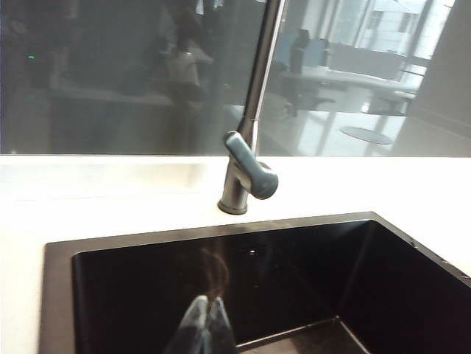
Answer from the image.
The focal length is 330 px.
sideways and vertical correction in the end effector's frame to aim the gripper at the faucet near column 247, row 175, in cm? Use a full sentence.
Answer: The gripper should go 1.4 cm to the right and 12.4 cm down.
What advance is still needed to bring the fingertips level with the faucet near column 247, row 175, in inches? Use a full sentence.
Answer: In the gripper's forward direction, the gap from the tips to the faucet near column 247, row 175 measures 12.2 in.
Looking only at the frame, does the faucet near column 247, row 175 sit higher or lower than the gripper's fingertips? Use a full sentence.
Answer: In the frame, the faucet near column 247, row 175 appears higher than the gripper's fingertips.
